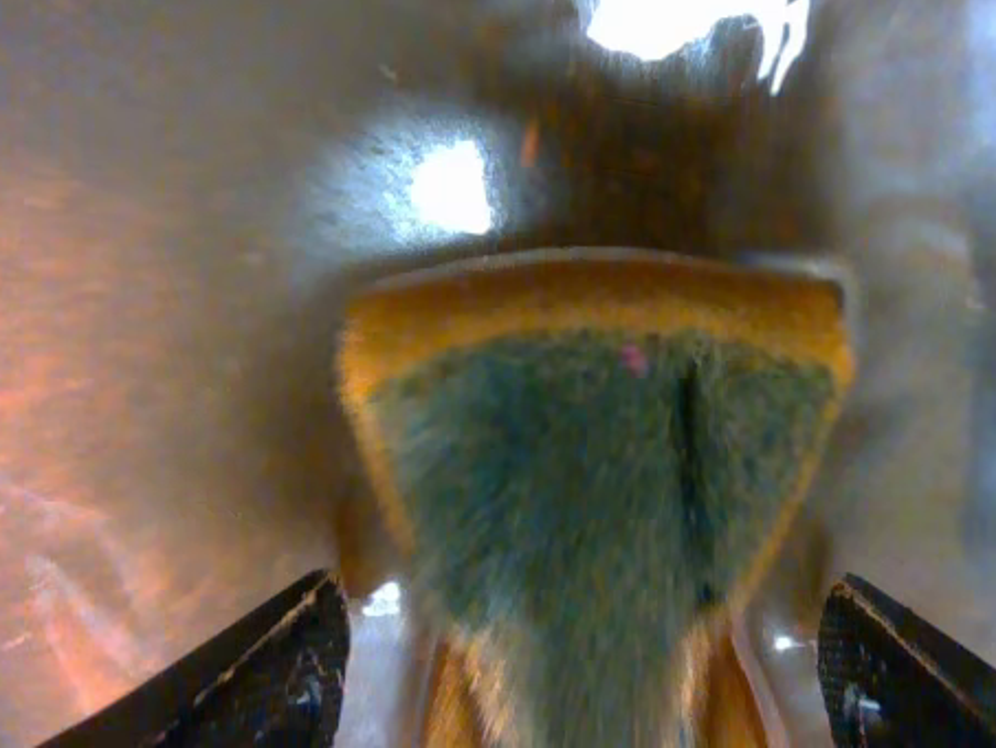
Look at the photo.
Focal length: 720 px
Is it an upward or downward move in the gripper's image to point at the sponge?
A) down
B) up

B)

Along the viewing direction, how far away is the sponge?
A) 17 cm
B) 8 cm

B)

